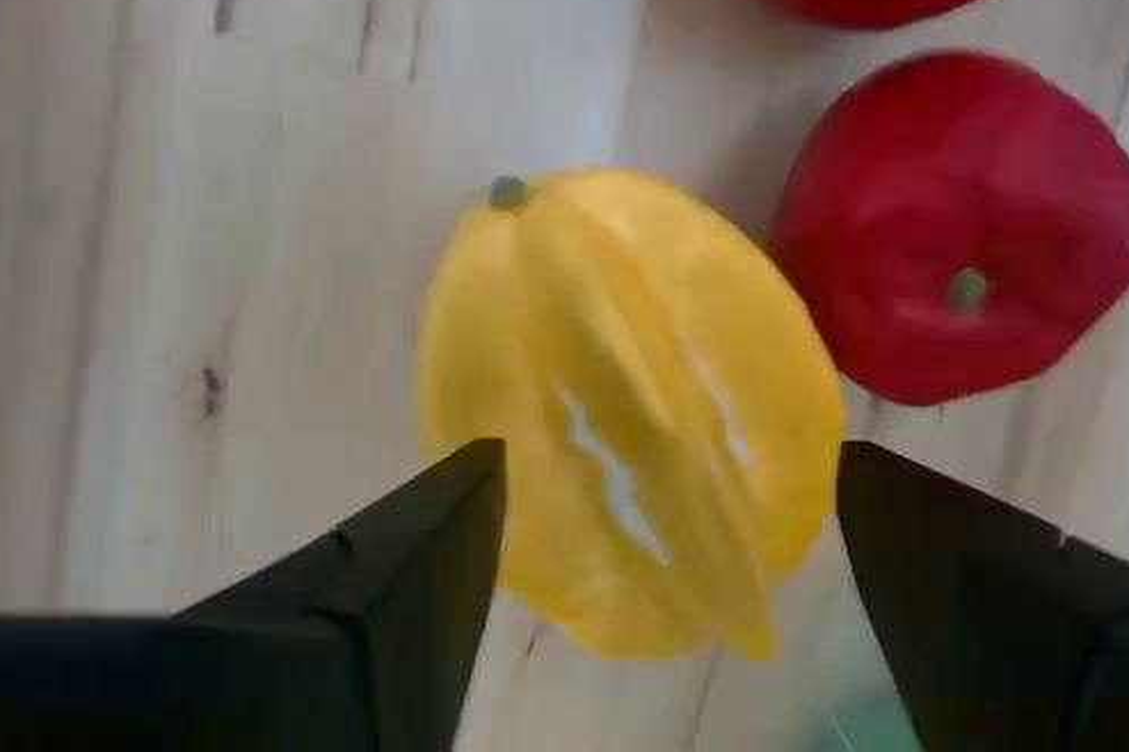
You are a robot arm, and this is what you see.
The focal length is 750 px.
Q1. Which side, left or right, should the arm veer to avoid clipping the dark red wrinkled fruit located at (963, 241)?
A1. left

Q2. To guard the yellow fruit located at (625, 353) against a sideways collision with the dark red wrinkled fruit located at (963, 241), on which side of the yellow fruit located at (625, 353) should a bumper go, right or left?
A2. right

